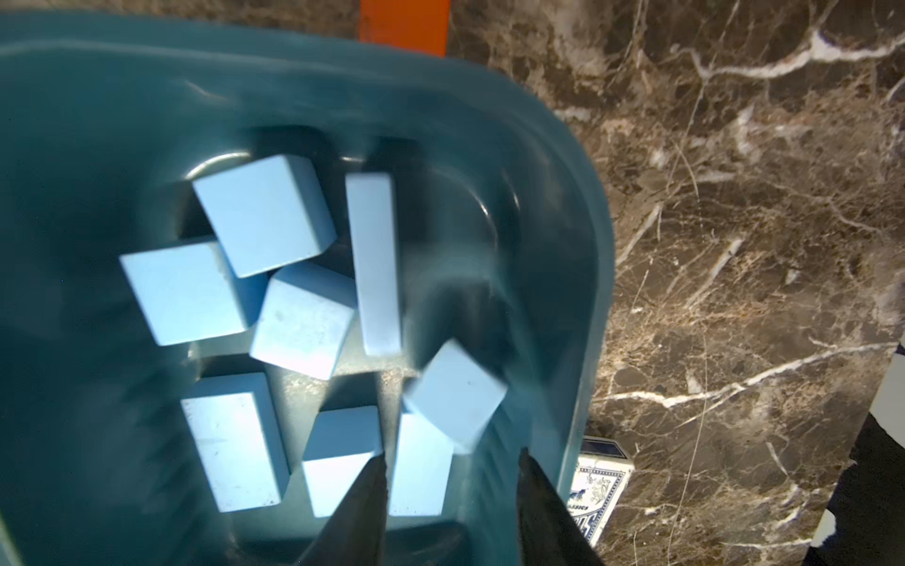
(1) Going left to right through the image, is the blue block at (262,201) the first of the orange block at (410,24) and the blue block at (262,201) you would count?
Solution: yes
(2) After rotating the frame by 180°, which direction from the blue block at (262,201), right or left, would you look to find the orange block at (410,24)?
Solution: left
